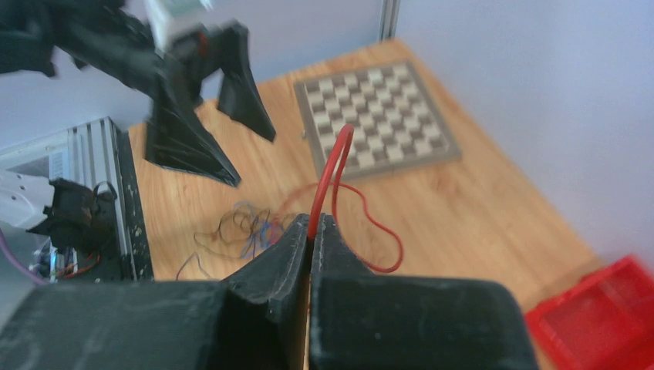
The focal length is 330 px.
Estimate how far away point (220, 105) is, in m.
0.38
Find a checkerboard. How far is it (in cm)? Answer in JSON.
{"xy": [375, 98], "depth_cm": 72.6}
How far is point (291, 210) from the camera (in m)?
0.62
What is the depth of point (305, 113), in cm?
71.4
